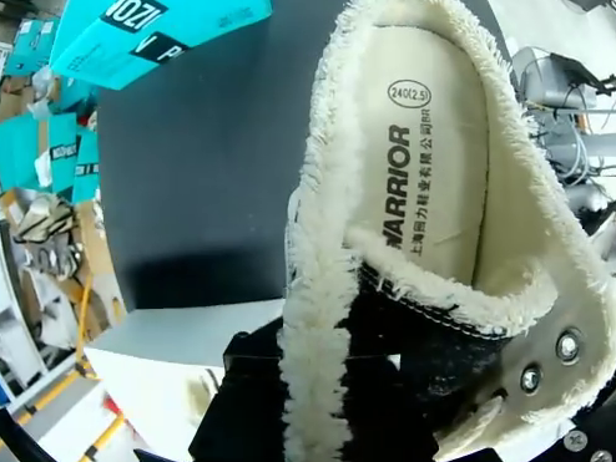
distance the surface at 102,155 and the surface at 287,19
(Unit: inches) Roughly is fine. 14 inches
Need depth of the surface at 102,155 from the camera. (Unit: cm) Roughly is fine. 33 centimeters
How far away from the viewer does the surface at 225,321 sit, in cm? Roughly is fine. 30 centimeters
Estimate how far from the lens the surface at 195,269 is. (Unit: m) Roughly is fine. 0.35 meters
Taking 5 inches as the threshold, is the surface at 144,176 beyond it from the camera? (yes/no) yes
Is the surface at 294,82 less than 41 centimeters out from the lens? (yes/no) yes
